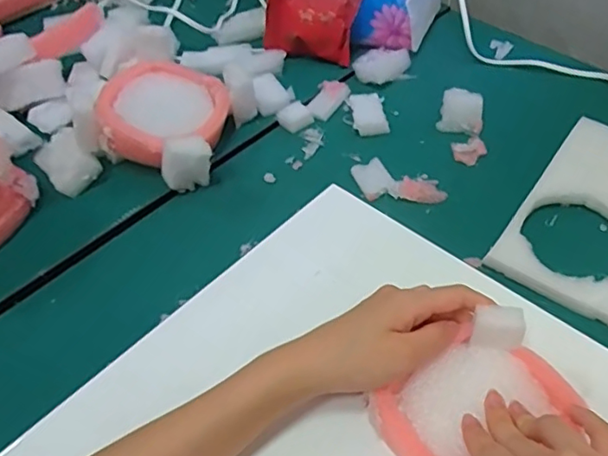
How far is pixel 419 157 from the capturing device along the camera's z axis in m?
0.50

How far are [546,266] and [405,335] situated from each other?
0.14m

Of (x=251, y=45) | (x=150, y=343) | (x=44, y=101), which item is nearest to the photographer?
(x=150, y=343)

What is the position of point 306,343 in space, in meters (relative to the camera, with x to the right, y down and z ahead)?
(0.002, 0.064, 0.326)

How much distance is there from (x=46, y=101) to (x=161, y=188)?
0.15 meters

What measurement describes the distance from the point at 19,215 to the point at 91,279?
82 mm

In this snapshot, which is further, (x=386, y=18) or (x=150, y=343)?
(x=386, y=18)

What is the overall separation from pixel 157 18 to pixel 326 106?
241 millimetres

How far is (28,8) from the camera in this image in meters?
0.71

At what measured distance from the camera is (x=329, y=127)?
54.2cm

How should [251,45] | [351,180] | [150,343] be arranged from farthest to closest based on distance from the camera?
[251,45] > [351,180] > [150,343]

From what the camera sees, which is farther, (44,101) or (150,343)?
(44,101)

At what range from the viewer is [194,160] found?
47.4 centimetres

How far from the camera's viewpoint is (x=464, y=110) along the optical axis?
50.9 cm

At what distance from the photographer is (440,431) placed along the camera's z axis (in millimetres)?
314

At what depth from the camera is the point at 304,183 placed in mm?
499

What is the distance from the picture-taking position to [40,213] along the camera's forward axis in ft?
1.64

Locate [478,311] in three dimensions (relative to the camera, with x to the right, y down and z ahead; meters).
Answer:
(0.104, 0.050, 0.337)

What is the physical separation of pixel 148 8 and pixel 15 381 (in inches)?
16.57

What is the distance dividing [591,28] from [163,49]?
1.639ft

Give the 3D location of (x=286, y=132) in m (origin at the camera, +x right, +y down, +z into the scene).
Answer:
(-0.014, -0.086, 0.538)

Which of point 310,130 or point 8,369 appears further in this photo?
point 310,130

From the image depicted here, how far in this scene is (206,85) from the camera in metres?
0.54
